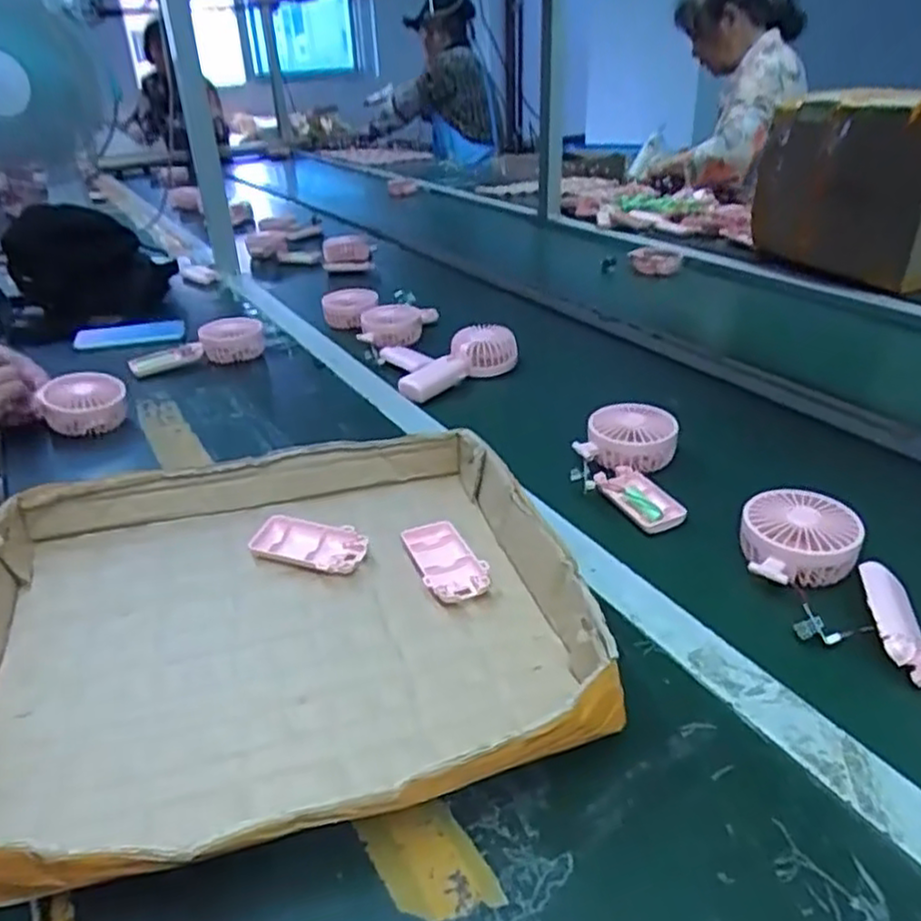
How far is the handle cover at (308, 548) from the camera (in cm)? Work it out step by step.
Edges: (252, 537), (365, 557)
Real size ≈ 9.6 cm
Size in pixels = sqrt((365 - 252)^2 + (557 - 537)^2) = 115 px
Focal length ≈ 730 px
Depth = focal length * real size / size in pixels = 730 * 9.6 / 115 = 60.9 cm
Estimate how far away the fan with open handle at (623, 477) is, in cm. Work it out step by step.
Edges: (645, 403), (645, 533)
Real size ≈ 12.6 cm
Size in pixels = 533 - 403 = 130 px
Depth = focal length * real size / size in pixels = 730 * 12.6 / 130 = 70.8 cm
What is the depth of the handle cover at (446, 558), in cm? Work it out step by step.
Edges: (430, 523), (468, 600)
Real size ≈ 7.0 cm
Size in pixels = sqrt((468 - 430)^2 + (600 - 523)^2) = 86 px
Depth = focal length * real size / size in pixels = 730 * 7.0 / 86 = 59.4 cm
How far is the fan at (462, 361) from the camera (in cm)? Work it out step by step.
Edges: (398, 383), (516, 340)
Real size ≈ 16.6 cm
Size in pixels = sqrt((516 - 398)^2 + (383 - 340)^2) = 126 px
Depth = focal length * real size / size in pixels = 730 * 16.6 / 126 = 96.2 cm
